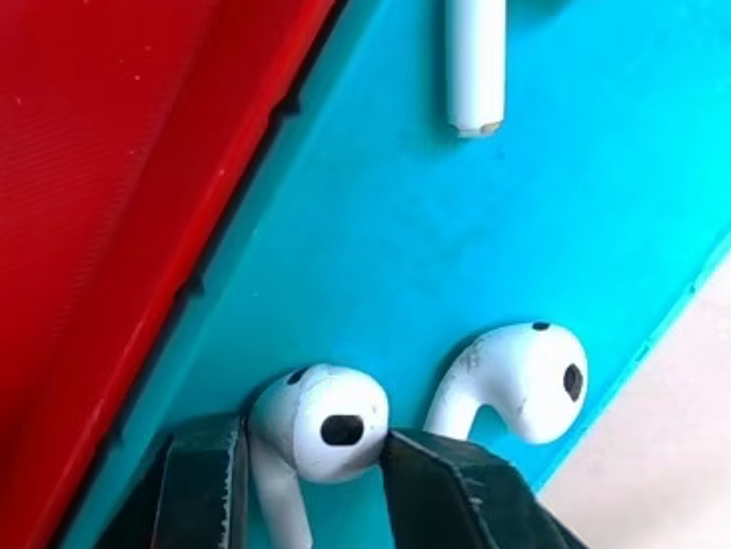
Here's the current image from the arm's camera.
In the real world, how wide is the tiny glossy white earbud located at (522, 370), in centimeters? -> 1.3 centimeters
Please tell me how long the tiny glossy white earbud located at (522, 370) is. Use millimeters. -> 19 millimeters
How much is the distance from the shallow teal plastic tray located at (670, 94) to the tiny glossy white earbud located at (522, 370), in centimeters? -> 3.8 centimeters
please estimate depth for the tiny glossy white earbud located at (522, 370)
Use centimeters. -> 10.1 centimeters
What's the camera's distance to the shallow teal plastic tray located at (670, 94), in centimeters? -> 9.7 centimeters
